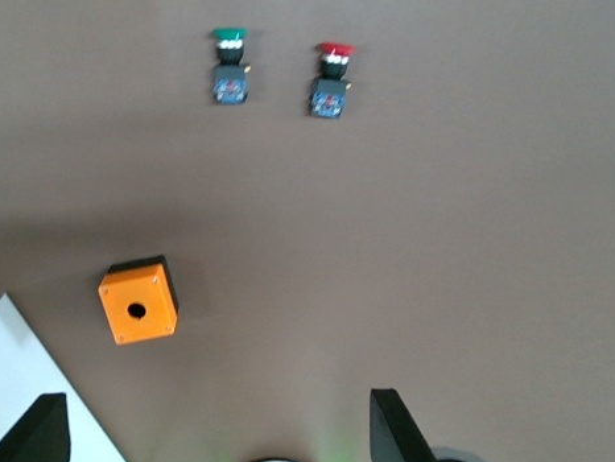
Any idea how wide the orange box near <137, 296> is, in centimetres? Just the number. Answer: 8.3
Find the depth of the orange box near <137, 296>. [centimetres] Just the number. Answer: 58.9
